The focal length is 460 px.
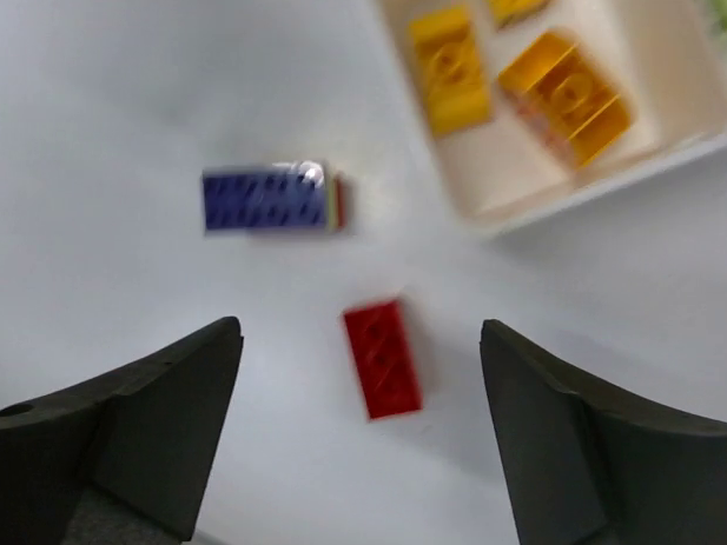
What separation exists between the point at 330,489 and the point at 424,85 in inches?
9.60

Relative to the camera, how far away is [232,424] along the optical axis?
293 millimetres

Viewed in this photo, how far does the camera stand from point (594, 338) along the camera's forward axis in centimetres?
25.3

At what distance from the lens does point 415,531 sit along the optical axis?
28.0 centimetres

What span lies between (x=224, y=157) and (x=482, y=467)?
0.785ft

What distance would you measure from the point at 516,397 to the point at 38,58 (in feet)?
1.12

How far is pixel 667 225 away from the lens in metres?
0.24

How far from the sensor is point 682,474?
50 millimetres

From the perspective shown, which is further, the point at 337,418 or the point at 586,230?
the point at 337,418

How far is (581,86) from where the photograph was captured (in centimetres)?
20.5

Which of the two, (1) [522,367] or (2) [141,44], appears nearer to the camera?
(1) [522,367]

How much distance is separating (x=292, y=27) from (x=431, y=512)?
0.976 ft

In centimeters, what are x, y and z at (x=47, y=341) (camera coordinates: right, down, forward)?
(-20.8, 4.6, 30.8)

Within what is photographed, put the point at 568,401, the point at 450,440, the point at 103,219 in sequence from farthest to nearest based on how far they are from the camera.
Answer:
the point at 103,219
the point at 450,440
the point at 568,401

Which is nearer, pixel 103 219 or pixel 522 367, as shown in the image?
pixel 522 367

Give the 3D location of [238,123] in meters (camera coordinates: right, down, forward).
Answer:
(-0.074, -0.088, 0.274)

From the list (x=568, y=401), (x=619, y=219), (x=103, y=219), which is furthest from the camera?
(x=103, y=219)

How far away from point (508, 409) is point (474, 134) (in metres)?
0.17

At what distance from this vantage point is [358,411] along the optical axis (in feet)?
0.91

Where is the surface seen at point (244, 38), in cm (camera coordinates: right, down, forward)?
(-6.9, -13.6, 26.8)

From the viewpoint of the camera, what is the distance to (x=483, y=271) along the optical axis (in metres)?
0.26

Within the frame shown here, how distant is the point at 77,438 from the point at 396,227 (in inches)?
8.21

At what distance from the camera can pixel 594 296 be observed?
9.87 inches
